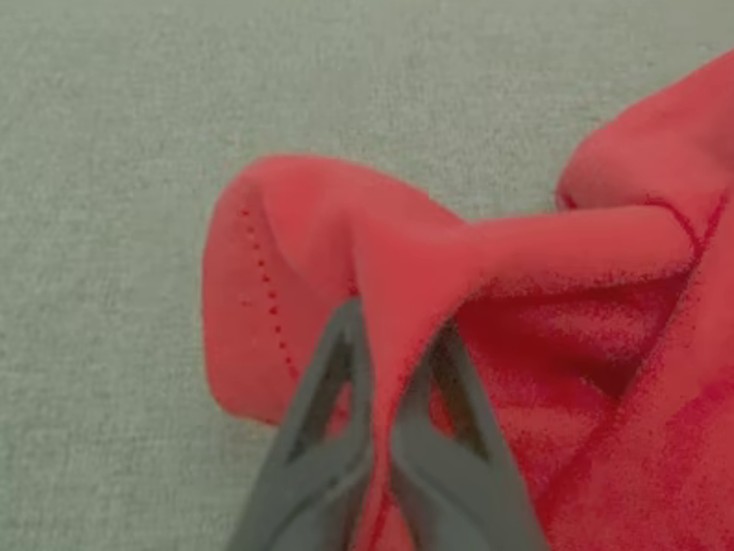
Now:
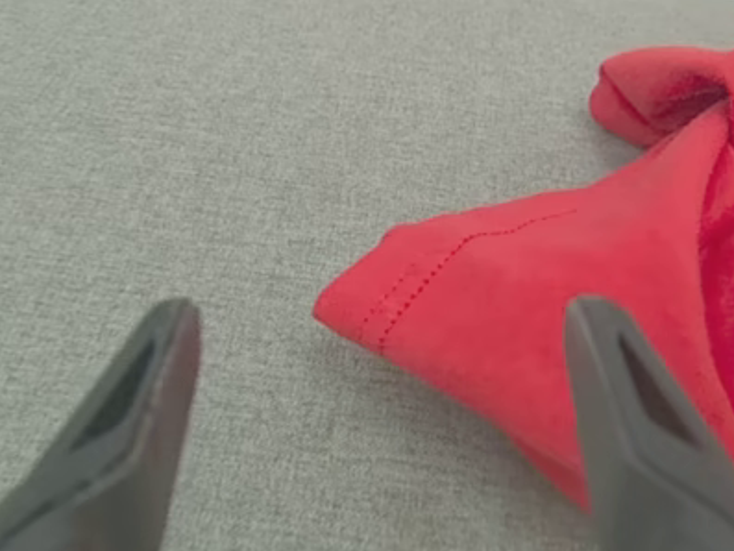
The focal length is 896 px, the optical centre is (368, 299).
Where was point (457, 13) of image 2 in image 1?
[343, 78]
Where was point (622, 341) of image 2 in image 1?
moved
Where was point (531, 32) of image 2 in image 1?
[439, 87]
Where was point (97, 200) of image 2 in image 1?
out of view
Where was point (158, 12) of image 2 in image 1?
out of view
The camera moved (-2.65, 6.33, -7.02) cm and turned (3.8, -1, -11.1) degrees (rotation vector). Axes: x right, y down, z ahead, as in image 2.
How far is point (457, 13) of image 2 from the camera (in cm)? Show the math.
Same point in image 1: (343, 78)
Lens distortion: small
With the camera's turn undone = (343, 78) rotated by (-3.8, 1, 11.1) degrees = (396, 141)
Shift in y = 141 - 13 = 128 px
Pixels from centre = 141 - 299 = -158 px
Depth = (focal length · move down - pixels from centre · move ahead) / shift = (896 · 6.33 - (-158) · (-7.02)) / 128 = (5671.68 - 1109.16) / 128 = 4562.52 / 128 = 35.6 cm
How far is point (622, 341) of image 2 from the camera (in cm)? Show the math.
Same point in image 1: it moved, so can't triangulate
Depth by eye ≈ 9.9 cm
